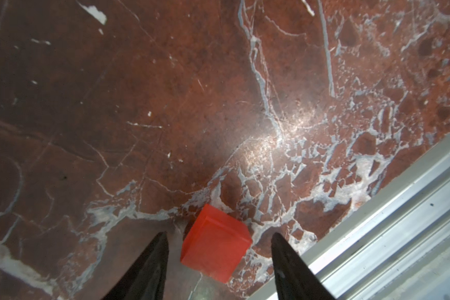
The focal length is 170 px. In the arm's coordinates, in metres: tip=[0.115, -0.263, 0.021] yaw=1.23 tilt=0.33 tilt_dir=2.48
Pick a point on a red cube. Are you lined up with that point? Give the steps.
Red cube: pixel (215, 242)
Going straight down, the gripper lands at: (220, 242)
Gap right in the picture ≈ -0.002 m
Gap up in the picture ≈ 0.000 m
Picture right, in the arm's axes = (cos(yaw), sin(yaw)) = (cos(1.23), sin(1.23)) = (0.334, 0.942)
Picture up, in the arm's axes = (-sin(yaw), cos(yaw)) = (-0.942, 0.334)
Move = gap right × picture right + gap up × picture up = -0.002 × (0.334, 0.942) + 0.000 × (-0.942, 0.334) = (-0.001, -0.002) m
Goal = tip + move = (0.115, -0.263) + (-0.001, -0.002) = (0.114, -0.265) m
Length of the move = √((-0.001)² + (-0.002)²) = 0.002 m
Lined up (within 0.02 m)? 0.002 < 0.02, so yes
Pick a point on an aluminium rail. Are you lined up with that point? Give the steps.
Aluminium rail: pixel (403, 218)
Going straight down, the gripper lands at: (220, 242)
Gap right in the picture ≈ 0.134 m
Gap up in the picture ≈ -0.002 m
Picture right, in the arm's axes = (cos(yaw), sin(yaw)) = (cos(1.23), sin(1.23)) = (0.334, 0.942)
Picture up, in the arm's axes = (-sin(yaw), cos(yaw)) = (-0.942, 0.334)
Move = gap right × picture right + gap up × picture up = 0.134 × (0.334, 0.942) + (-0.002) × (-0.942, 0.334) = (0.047, 0.126) m
Goal = tip + move = (0.115, -0.263) + (0.047, 0.126) = (0.162, -0.137) m
Length of the move = √(0.047² + 0.126²) = 0.134 m
Lined up (within 0.02 m)? 0.134 ≥ 0.02, so no
